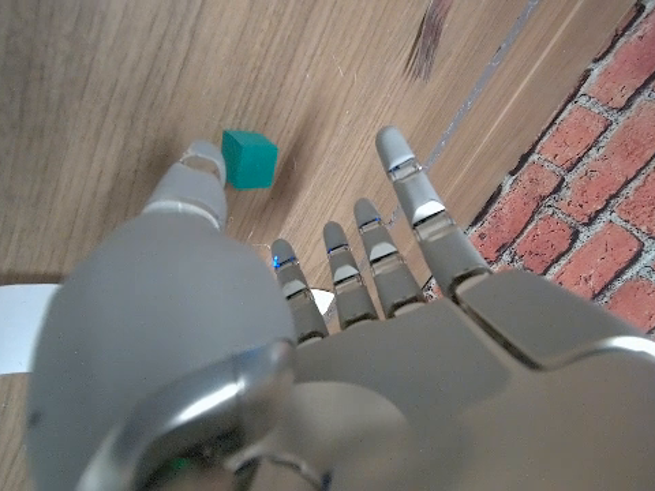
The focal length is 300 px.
Could you tell me how far apart point (393, 30) and point (539, 96) really are?
341 mm
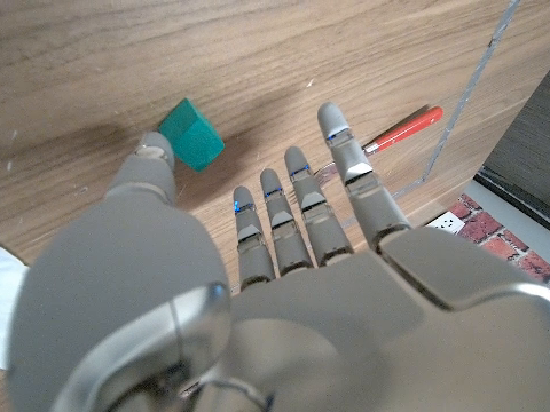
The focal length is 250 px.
Could you tell me how far apart point (413, 215) and point (102, 112) really are?
559 mm
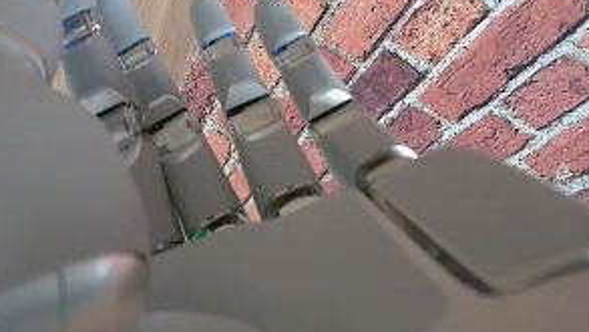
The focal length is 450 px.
Could you tell me how far apart point (218, 41) and point (405, 95) really are?
494 mm
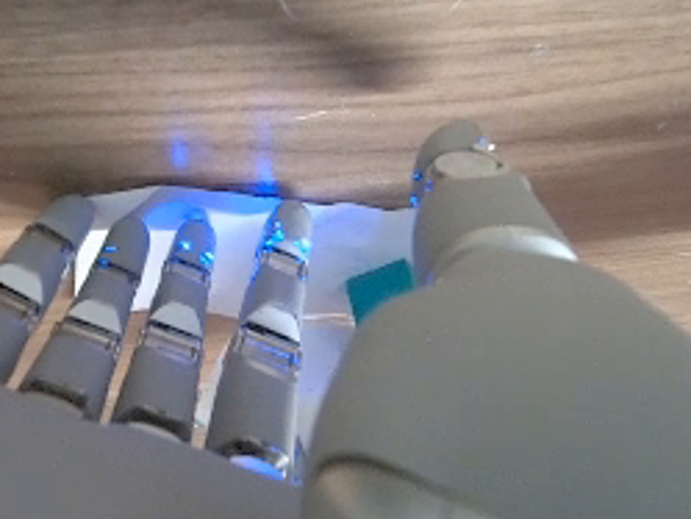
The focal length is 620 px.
Could you tell me how far apart point (284, 92) and point (387, 34) really are?
28 mm
